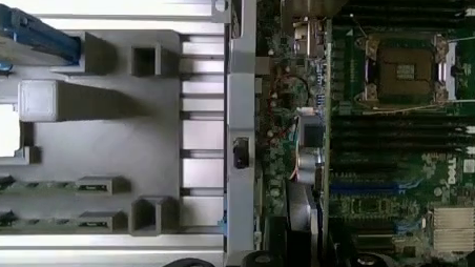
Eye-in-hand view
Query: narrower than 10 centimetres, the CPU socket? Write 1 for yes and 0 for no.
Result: 1
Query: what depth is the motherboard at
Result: roughly 41.6 centimetres
